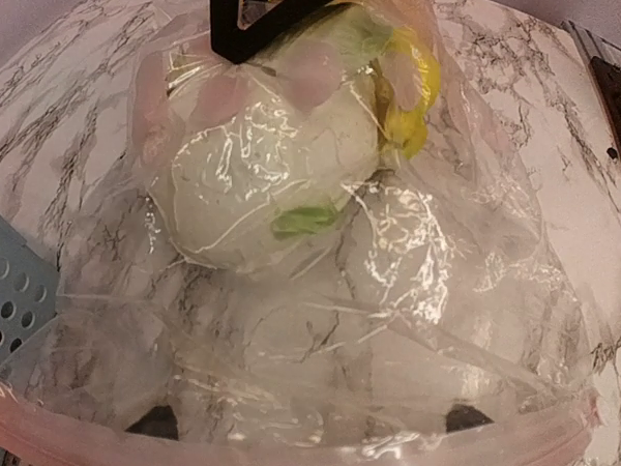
Prompt: Please compare pixel (190, 78) and pixel (382, 315) and say which is nearer to the camera.
Response: pixel (190, 78)

Prompt: camera to pixel (579, 185) longer than camera to pixel (515, 113)?
Response: Nope

Prompt: Pixel (76, 358) is how far from the camera? Measure in inches. Round it. Digits only.
Response: 6

